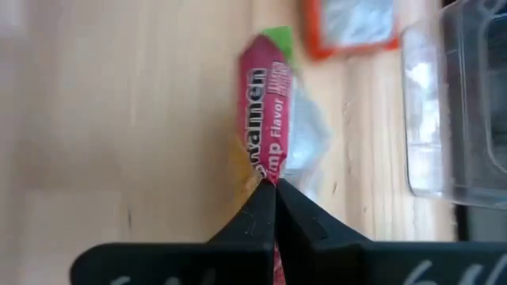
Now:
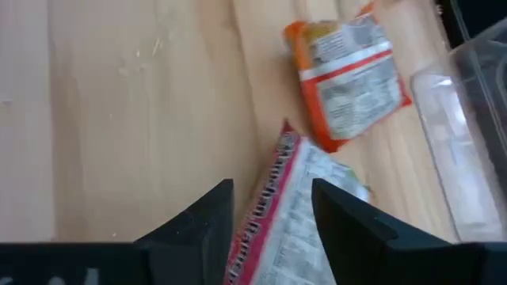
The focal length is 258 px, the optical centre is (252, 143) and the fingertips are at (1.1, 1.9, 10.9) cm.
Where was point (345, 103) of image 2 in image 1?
[342, 7]
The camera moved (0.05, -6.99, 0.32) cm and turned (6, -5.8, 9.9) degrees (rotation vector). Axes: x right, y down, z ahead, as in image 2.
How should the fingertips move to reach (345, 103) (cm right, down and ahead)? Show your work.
Match in image 1: (342, 7)
Lens distortion: small
With the camera's turn undone = (342, 7) rotated by (-6, 5.8, -9.9) degrees = (344, 20)
Disparity in y = 20 - 103 = -83 px
Pixels from centre = 20 - 143 = -123 px
Depth = (focal length * move down - pixels from centre * move ahead) / disparity = (258 * (-6.99) - (-123) * 0.32) / (-83) = (-1803.42 - (-39.36)) / (-83) = -1764.06 / (-83) = 21.3 cm
Right of the camera: about 7.8 cm
Down from the camera: about -3.4 cm
Offset = (right, down, depth) - fingertips = (7.8, -3.4, 21.3) - (1.1, 1.9, 10.9) = (6.7, -5.3, 10.4) cm
Between the fingers? no
